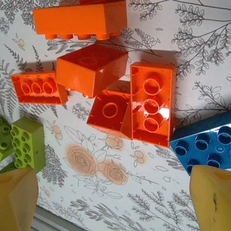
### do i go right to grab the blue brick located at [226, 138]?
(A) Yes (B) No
(A)

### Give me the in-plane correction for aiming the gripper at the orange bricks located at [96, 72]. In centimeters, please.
Left by 1.0 centimetres; up by 1.6 centimetres

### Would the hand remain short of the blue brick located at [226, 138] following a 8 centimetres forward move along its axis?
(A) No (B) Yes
(A)

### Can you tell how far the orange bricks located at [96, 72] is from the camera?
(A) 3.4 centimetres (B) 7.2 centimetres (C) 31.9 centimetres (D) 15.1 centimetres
(D)

